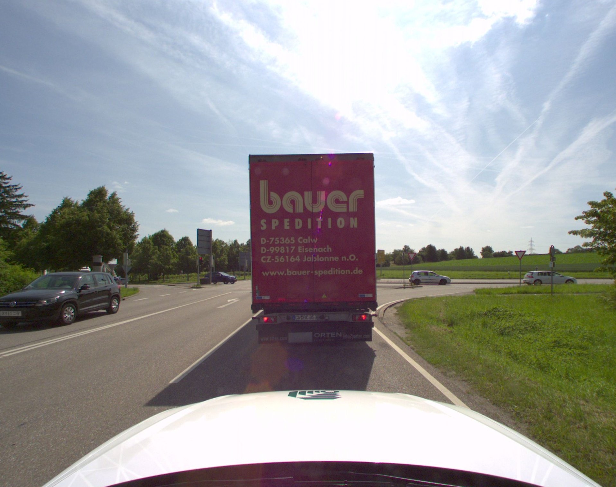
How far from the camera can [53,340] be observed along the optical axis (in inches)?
284

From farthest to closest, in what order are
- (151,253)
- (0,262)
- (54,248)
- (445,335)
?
(151,253) → (54,248) → (0,262) → (445,335)

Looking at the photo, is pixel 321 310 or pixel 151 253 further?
pixel 151 253

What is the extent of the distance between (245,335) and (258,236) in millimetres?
2555

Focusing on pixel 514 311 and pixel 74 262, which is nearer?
pixel 514 311

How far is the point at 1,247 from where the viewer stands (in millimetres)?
15833

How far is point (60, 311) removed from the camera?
9.28 meters

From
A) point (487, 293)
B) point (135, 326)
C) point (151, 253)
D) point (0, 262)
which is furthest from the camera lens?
point (151, 253)

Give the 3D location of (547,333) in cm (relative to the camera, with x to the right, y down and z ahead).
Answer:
(600, 223, 763)

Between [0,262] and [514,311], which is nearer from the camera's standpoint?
[514,311]

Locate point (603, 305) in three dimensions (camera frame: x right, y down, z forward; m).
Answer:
(10.25, 2.13, 10.65)

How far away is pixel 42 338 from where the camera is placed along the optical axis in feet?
24.5

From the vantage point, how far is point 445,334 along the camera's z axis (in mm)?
7384

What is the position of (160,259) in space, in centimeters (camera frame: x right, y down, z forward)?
(-3483, 389, 7362)

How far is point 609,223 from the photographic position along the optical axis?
10.8 meters

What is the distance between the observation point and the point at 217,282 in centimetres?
3853

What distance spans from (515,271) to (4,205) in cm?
8379

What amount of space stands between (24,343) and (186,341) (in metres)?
3.55

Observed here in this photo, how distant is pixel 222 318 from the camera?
1024 cm

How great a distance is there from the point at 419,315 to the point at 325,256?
19.8 feet

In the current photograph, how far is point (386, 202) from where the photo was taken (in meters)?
6.44

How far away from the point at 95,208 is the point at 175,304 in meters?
20.5

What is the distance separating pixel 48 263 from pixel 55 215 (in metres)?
8.15
